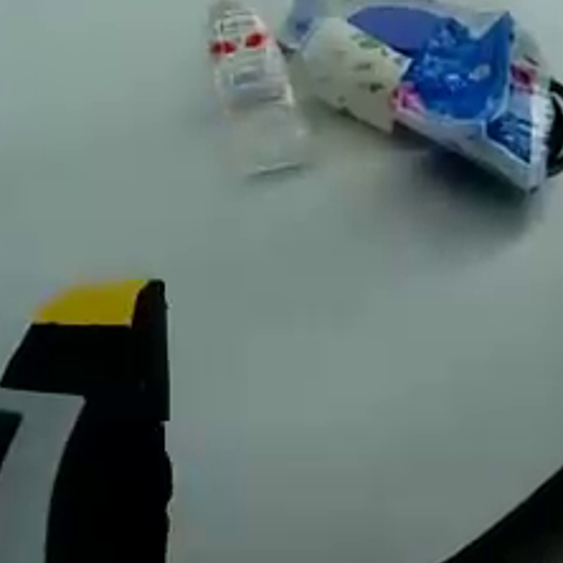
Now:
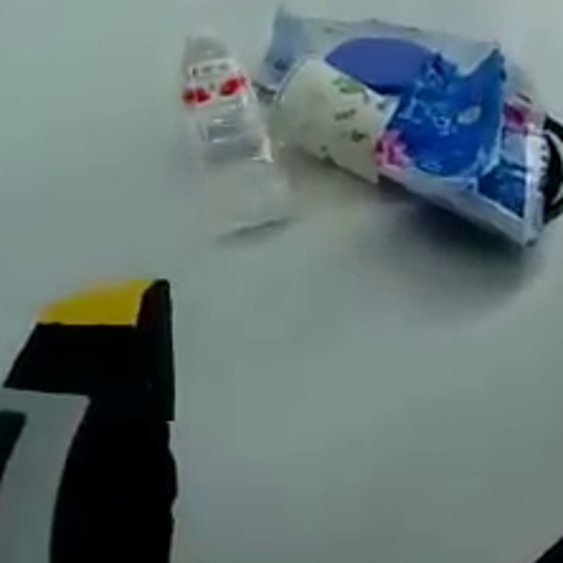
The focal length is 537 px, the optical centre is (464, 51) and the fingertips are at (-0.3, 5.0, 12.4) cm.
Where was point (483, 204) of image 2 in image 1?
[490, 147]
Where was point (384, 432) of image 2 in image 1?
[390, 361]
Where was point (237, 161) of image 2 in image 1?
[261, 107]
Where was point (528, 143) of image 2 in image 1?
[534, 101]
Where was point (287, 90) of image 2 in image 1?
[308, 46]
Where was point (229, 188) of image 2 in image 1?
[252, 134]
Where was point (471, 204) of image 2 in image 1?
[480, 148]
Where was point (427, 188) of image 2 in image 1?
[439, 132]
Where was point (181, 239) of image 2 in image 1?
[202, 185]
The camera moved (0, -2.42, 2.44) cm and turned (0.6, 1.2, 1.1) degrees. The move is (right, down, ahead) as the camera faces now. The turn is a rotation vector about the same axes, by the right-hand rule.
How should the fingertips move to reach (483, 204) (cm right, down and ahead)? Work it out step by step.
Match in image 1: (490, 147)
Lens distortion: small
With the camera's turn undone = (490, 147) rotated by (-0.6, -1.2, -1.1) degrees = (481, 152)
Disparity in y = 152 − 204 = -52 px
Pixels from centre = 152 − 51 = 101 px
Depth = (focal length × move down − pixels from centre × move ahead) ÷ disparity = (537 × (-2.42) − 101 × 2.44) ÷ (-52) = (-1299.54 − 246.44) ÷ (-52) = -1545.98 ÷ (-52) = 29.7 cm
Right of the camera ≈ 1.1 cm
Down from the camera ≈ 8.7 cm
Offset = (right, down, depth) − fingertips = (1.1, 8.7, 29.7) − (-0.3, 5.0, 12.4) = (1.4, 3.7, 17.3) cm
Is that point where the fingertips would close? no
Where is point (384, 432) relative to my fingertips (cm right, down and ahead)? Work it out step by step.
Match in image 1: (390, 361)
Lens distortion: too large to triangulate
Depth ≈ 20.9 cm
Right of the camera ≈ -3.9 cm
Down from the camera ≈ 18.4 cm
Offset = (right, down, depth) − fingertips = (-3.9, 18.4, 20.9) − (-0.3, 5.0, 12.4) = (-3.6, 13.4, 8.5) cm
Is that point where the fingertips would close? no
